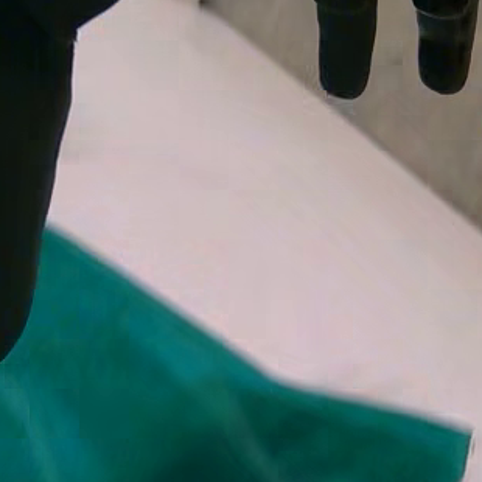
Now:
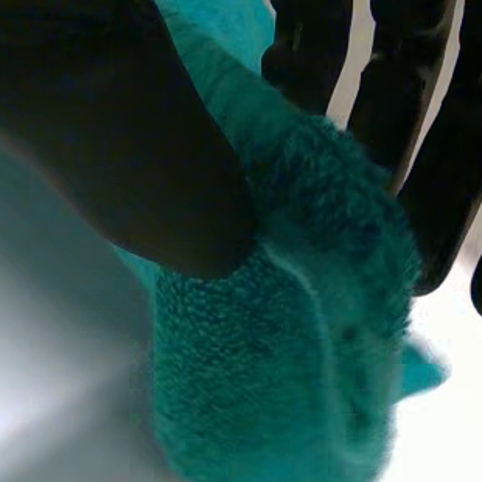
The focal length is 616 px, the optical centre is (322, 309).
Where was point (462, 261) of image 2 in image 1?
out of view
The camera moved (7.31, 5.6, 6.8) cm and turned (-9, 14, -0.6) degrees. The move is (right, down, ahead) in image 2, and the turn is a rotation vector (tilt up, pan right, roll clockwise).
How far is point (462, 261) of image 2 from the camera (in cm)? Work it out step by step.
Same point in image 1: out of view, so can't triangulate
Depth by eye ≈ 61.5 cm
